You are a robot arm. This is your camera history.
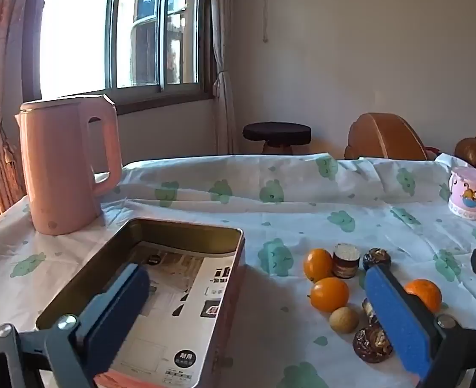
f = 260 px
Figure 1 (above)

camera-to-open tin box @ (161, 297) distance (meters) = 0.250
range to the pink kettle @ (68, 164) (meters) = 0.349
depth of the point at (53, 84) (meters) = 0.947
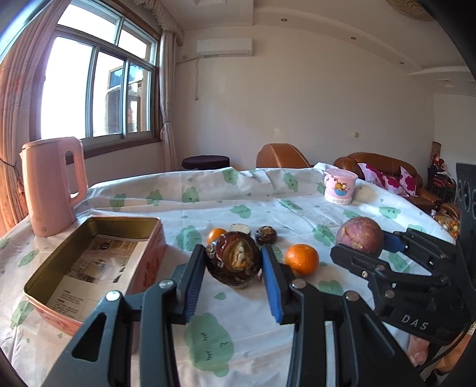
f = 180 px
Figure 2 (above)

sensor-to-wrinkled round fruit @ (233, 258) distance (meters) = 0.104
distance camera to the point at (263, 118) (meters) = 2.323
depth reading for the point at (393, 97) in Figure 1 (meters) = 2.059
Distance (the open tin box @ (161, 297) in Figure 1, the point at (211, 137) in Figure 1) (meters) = 2.272
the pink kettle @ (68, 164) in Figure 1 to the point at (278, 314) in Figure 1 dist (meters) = 0.369
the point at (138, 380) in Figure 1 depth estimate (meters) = 0.121
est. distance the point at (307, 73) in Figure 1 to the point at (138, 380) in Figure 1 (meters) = 2.610
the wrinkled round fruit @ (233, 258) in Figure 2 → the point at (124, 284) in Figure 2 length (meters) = 0.173
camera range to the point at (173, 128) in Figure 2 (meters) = 2.394
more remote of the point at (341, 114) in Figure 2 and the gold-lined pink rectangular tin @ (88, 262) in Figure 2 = point at (341, 114) in Figure 2
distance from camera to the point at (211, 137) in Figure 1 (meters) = 2.423
